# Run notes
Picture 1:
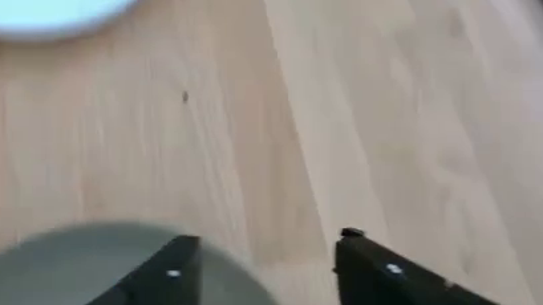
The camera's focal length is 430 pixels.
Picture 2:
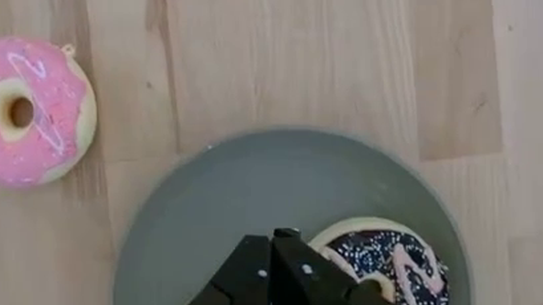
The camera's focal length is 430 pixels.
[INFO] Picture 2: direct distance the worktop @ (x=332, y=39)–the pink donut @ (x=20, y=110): 0.184 m
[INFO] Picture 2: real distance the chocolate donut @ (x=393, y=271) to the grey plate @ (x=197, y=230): 0.108 m
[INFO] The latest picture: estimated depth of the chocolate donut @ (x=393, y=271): 0.226 m
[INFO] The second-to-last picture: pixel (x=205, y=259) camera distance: 0.235 m
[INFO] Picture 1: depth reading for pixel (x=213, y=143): 0.270 m
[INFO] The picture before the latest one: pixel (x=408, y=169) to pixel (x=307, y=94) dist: 0.087 m
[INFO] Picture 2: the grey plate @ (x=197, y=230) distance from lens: 0.245 m
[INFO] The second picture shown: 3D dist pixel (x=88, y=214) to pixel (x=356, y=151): 0.162 m
